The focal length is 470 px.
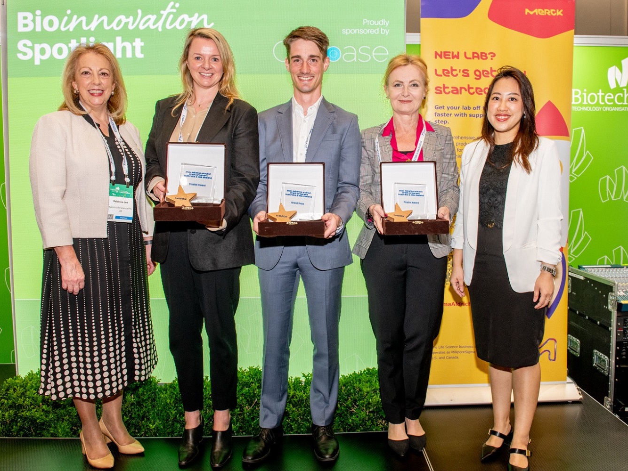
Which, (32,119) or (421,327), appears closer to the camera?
(421,327)

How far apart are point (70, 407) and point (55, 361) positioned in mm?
785

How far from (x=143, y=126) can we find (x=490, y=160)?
2.07m

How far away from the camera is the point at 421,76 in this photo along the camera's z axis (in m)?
2.28

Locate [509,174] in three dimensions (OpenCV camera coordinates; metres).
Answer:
(0.92, -0.29, 2.20)

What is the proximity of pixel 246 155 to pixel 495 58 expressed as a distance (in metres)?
1.81

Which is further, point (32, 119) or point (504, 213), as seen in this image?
point (32, 119)

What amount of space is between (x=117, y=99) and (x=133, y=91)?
2.11ft

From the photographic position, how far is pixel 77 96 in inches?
87.9

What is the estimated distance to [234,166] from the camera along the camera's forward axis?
222cm

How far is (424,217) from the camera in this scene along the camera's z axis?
221 cm

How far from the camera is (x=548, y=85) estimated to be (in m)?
2.99

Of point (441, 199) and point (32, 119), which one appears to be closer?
point (441, 199)

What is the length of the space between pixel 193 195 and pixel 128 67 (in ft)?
4.45

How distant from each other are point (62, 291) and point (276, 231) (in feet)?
3.38

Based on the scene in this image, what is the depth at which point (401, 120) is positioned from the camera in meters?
2.38

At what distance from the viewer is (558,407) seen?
10.2 ft

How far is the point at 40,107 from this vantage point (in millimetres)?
2846

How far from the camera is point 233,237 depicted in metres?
2.21

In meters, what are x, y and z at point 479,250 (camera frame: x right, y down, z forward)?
(0.80, 0.07, 2.28)

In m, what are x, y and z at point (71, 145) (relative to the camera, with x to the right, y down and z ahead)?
(-1.10, -0.41, 2.11)
